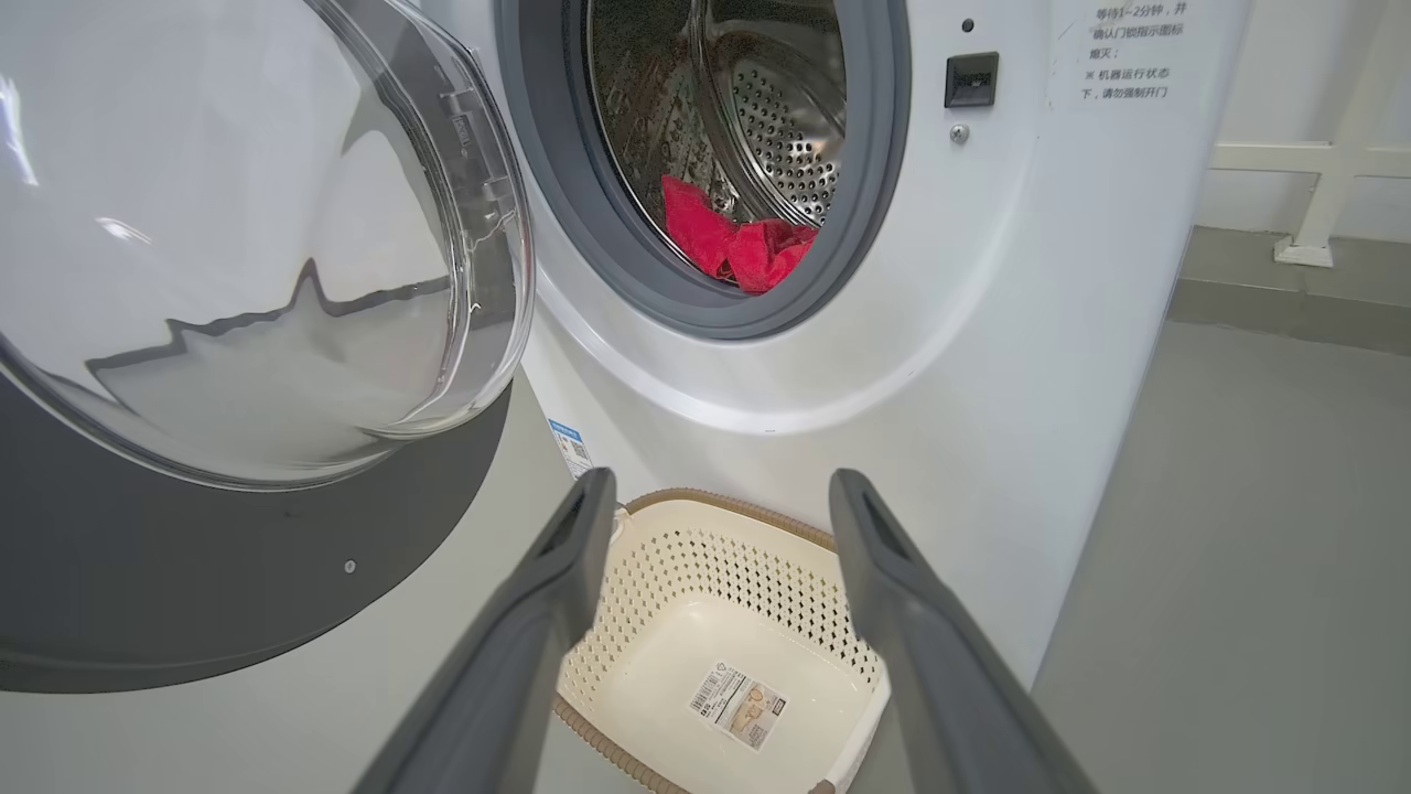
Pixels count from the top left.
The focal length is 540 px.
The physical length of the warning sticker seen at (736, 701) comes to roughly 7.3 centimeters.
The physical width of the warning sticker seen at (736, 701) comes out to 4.9 centimeters.
